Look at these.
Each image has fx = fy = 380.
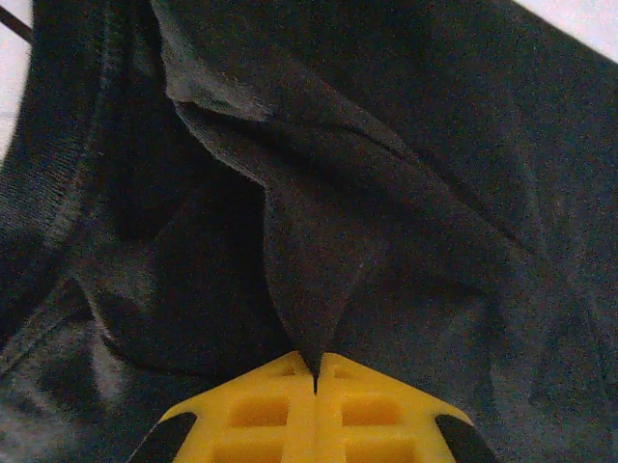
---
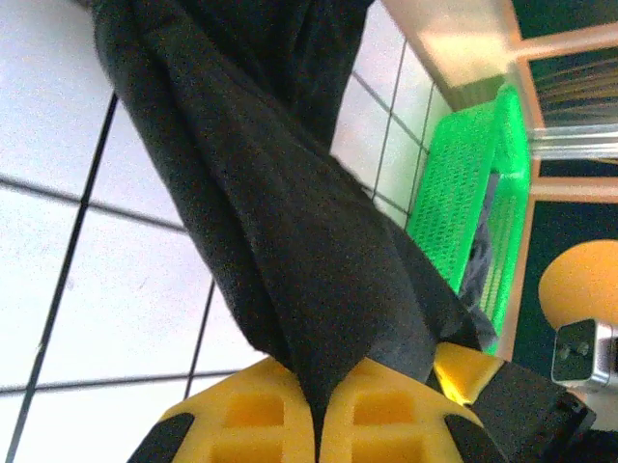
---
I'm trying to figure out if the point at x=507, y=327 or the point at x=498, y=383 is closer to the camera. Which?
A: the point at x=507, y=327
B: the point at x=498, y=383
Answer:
B: the point at x=498, y=383
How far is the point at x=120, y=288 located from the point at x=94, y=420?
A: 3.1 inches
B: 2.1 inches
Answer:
A: 3.1 inches
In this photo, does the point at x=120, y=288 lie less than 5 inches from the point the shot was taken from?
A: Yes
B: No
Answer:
B: No
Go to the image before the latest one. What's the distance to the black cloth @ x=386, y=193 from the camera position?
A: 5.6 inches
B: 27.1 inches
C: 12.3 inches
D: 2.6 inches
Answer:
A: 5.6 inches
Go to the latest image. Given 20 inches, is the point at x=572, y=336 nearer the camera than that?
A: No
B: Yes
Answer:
B: Yes
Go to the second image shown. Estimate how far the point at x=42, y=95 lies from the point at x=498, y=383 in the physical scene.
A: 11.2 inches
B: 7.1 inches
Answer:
A: 11.2 inches
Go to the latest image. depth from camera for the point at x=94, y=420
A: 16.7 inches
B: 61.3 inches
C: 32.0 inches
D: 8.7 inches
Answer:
D: 8.7 inches
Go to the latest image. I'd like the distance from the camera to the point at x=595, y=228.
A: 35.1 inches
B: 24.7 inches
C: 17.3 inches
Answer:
B: 24.7 inches
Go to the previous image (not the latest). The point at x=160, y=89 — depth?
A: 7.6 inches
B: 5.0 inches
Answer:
B: 5.0 inches
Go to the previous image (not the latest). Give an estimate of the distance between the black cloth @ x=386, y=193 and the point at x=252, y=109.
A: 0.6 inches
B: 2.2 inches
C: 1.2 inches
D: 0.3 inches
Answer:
B: 2.2 inches
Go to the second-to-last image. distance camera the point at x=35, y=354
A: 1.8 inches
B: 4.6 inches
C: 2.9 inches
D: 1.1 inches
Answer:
B: 4.6 inches
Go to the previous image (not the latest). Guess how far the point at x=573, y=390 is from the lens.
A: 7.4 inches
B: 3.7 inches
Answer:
A: 7.4 inches
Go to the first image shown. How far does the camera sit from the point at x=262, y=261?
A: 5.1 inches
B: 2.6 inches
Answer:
A: 5.1 inches
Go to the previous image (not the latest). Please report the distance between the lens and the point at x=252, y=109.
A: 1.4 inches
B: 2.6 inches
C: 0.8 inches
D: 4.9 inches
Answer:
D: 4.9 inches
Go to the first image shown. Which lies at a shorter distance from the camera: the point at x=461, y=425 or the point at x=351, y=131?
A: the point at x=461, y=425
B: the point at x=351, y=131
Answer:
A: the point at x=461, y=425
